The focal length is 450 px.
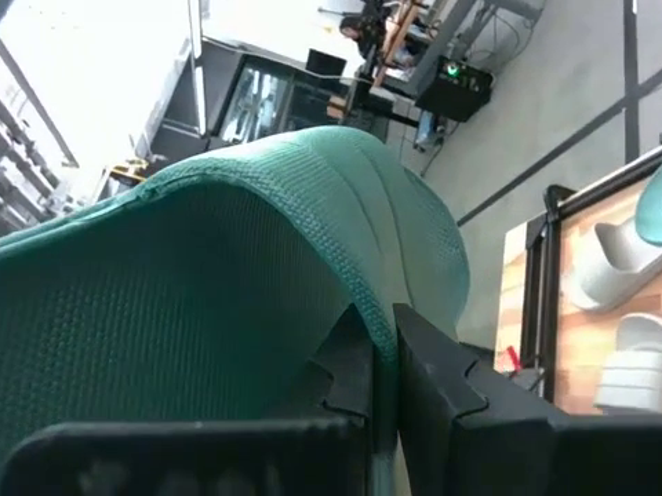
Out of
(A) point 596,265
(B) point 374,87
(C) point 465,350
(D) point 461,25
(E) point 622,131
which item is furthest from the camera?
(B) point 374,87

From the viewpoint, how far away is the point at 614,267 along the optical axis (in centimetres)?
59.4

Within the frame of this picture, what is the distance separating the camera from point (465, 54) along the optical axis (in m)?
3.673

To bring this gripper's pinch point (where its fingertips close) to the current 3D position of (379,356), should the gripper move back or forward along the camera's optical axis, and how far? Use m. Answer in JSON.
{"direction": "back", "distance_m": 0.024}

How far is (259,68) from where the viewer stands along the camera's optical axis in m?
5.027

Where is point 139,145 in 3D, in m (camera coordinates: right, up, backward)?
(-1.908, 1.031, -4.540)

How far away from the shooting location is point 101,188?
4.024 m

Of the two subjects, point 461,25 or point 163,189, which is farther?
point 461,25

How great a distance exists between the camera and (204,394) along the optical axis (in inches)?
5.85

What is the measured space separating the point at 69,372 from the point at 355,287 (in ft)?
0.303

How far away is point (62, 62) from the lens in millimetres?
3035

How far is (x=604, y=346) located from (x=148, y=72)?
4526 mm

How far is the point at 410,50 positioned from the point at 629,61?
6.487 ft

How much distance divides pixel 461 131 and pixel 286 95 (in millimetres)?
2083

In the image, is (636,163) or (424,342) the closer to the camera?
(424,342)

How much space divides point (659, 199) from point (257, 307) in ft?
1.381

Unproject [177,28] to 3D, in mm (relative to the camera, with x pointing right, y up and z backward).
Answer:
(-1517, 2178, -4449)

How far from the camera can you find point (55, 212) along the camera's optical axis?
3.423 metres

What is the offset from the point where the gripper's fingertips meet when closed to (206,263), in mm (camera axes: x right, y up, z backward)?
(-54, 13, -34)

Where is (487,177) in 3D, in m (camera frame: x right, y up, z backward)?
(1.144, 0.519, -3.226)

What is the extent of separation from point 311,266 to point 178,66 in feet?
17.300

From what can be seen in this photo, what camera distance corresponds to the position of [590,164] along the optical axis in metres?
2.122

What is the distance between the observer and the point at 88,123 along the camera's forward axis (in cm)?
355.0

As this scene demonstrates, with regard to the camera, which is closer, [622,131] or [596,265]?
[596,265]

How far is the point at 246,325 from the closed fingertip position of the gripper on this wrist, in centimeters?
6.5

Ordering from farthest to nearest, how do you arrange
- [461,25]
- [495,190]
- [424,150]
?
1. [424,150]
2. [461,25]
3. [495,190]

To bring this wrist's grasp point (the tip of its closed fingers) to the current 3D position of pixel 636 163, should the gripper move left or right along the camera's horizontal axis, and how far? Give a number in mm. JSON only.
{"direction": "right", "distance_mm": 449}
